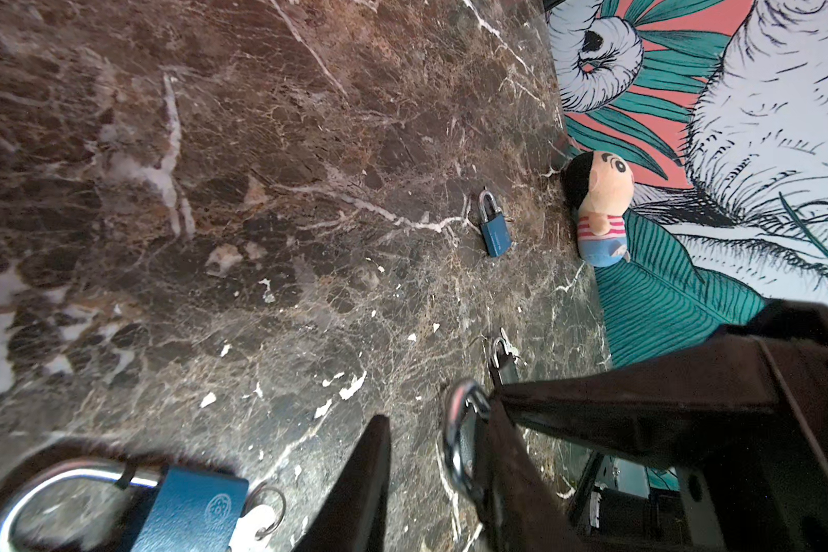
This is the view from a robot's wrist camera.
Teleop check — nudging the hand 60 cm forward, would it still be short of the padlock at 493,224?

no

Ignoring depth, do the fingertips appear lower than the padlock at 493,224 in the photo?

Yes.

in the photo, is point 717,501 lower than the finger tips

Yes.

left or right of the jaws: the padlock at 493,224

Right, judging by the image.

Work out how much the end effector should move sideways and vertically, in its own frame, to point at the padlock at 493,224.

Move the gripper 6.4 cm right and 6.3 cm down.

